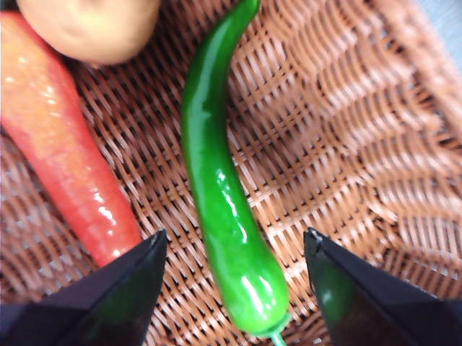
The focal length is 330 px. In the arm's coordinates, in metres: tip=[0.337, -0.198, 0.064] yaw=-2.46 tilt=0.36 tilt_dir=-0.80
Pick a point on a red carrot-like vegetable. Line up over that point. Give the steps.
Red carrot-like vegetable: pixel (61, 151)
Spot straight below the gripper: (237, 233)
Offset right in the picture ≈ -0.074 m
Offset up in the picture ≈ 0.037 m
Picture right, in the arm's axes = (cos(yaw), sin(yaw)) = (cos(-2.46), sin(-2.46)) = (-0.777, -0.630)
Picture up, in the arm's axes = (-sin(yaw), cos(yaw)) = (0.630, -0.777)
Move = offset right * picture right + offset up * picture up = -0.074 * (-0.777, -0.630) + 0.037 * (0.630, -0.777) = (0.081, 0.018) m
New position = tip + move = (0.337, -0.198) + (0.081, 0.018) = (0.418, -0.180) m
Distance to move = sqrt(0.081^2 + 0.018^2) = 0.083 m
Lined up before moving (within 0.02 m)? 0.083 >= 0.02, so no
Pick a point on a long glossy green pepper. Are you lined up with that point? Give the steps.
Long glossy green pepper: pixel (220, 194)
Spot straight below the gripper: (237, 233)
Offset right in the picture ≈ -0.008 m
Offset up in the picture ≈ 0.018 m
Picture right, in the arm's axes = (cos(yaw), sin(yaw)) = (cos(-2.46), sin(-2.46)) = (-0.777, -0.630)
Picture up, in the arm's axes = (-sin(yaw), cos(yaw)) = (0.630, -0.777)
Move = offset right * picture right + offset up * picture up = -0.008 * (-0.777, -0.630) + 0.018 * (0.630, -0.777) = (0.018, -0.009) m
New position = tip + move = (0.337, -0.198) + (0.018, -0.009) = (0.355, -0.207) m
Distance to move = sqrt(0.018^2 + (-0.009)^2) = 0.02012 m
Lined up (within 0.02 m)? 0.02012 >= 0.02, so no
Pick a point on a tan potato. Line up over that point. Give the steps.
Tan potato: pixel (91, 25)
Spot straight below the gripper: (237, 233)
Offset right in the picture ≈ -0.053 m
Offset up in the picture ≈ 0.083 m
Picture right, in the arm's axes = (cos(yaw), sin(yaw)) = (cos(-2.46), sin(-2.46)) = (-0.777, -0.630)
Picture up, in the arm's axes = (-sin(yaw), cos(yaw)) = (0.630, -0.777)
Move = offset right * picture right + offset up * picture up = -0.053 * (-0.777, -0.630) + 0.083 * (0.630, -0.777) = (0.093, -0.031) m
New position = tip + move = (0.337, -0.198) + (0.093, -0.031) = (0.430, -0.229) m
Distance to move = sqrt(0.093^2 + (-0.031)^2) = 0.098 m
Lined up before moving (within 0.02 m)? 0.098 >= 0.02, so no
